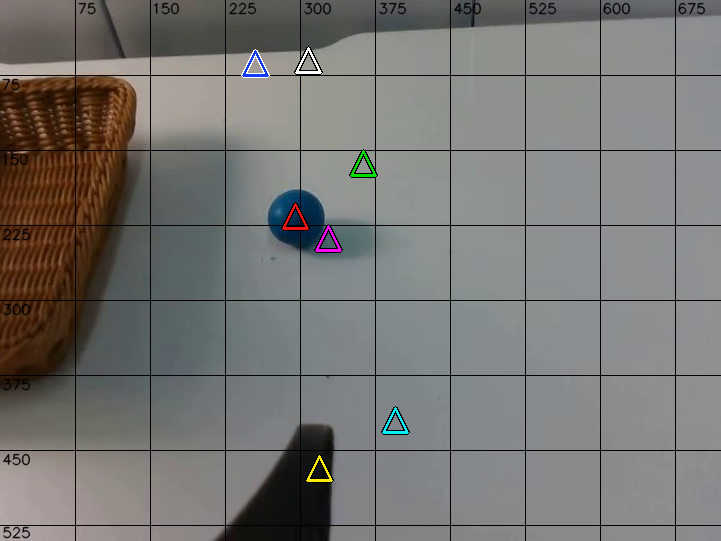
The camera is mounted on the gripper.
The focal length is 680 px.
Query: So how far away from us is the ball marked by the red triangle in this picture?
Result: Roughly 506 millimeters.
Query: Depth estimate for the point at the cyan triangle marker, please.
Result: Roughly 429 millimeters.
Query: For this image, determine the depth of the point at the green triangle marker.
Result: Roughly 598 millimeters.
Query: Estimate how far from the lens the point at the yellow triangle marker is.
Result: Roughly 98 millimeters.
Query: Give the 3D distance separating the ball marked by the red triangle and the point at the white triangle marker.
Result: Roughly 279 millimeters.
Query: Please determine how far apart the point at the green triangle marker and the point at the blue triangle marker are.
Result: Roughly 207 millimeters.
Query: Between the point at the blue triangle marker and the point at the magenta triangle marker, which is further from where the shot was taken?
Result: The point at the blue triangle marker.
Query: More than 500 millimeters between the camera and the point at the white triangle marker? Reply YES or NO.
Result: YES.
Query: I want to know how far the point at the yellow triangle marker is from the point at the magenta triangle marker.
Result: Roughly 448 millimeters.
